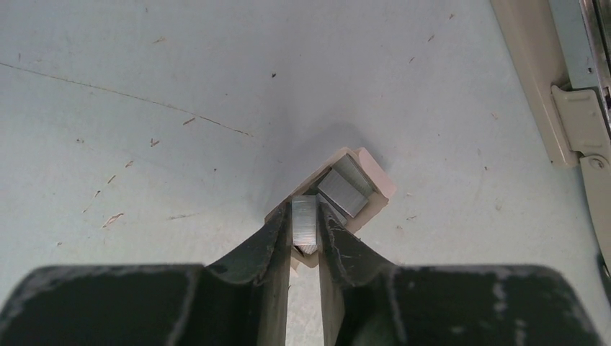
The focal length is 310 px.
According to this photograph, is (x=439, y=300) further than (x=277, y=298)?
No

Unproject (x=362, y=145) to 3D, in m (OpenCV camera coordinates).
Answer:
(0.029, -0.015, 0.162)

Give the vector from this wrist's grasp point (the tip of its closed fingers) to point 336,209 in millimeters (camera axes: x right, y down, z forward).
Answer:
(17, 0, 10)

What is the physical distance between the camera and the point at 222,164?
0.502 feet

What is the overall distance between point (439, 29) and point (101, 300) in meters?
0.179

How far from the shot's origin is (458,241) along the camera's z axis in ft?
0.597

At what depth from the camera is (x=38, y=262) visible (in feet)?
0.482

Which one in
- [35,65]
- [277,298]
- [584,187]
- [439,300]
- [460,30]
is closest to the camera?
[439,300]

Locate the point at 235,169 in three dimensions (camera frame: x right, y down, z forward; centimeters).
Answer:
(-3.6, -0.2, 15.4)

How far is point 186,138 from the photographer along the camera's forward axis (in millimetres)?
148

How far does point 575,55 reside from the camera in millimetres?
148

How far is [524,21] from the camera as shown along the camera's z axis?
0.519 feet

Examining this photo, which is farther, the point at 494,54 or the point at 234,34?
the point at 494,54

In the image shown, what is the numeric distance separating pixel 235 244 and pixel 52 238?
85 millimetres

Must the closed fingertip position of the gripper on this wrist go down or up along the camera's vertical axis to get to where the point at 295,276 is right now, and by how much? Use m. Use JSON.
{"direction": "down", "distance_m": 0.038}

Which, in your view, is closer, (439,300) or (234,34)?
(439,300)

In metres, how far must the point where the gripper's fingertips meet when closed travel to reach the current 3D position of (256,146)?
0.040

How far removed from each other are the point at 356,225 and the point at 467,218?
0.072m

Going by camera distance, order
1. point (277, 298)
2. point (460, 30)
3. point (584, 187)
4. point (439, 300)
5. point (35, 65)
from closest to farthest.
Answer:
point (439, 300) → point (277, 298) → point (35, 65) → point (460, 30) → point (584, 187)

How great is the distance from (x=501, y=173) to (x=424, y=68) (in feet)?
0.256

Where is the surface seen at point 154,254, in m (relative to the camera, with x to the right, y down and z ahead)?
(-0.077, 0.041, 0.155)

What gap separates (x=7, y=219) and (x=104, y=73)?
81 millimetres

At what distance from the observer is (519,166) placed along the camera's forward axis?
0.180 metres

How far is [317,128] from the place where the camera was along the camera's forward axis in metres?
0.157

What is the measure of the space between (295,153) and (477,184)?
10.7cm

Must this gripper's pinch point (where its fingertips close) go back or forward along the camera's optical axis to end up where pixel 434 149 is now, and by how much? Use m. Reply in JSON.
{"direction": "forward", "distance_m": 0.020}

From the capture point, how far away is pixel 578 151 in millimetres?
170
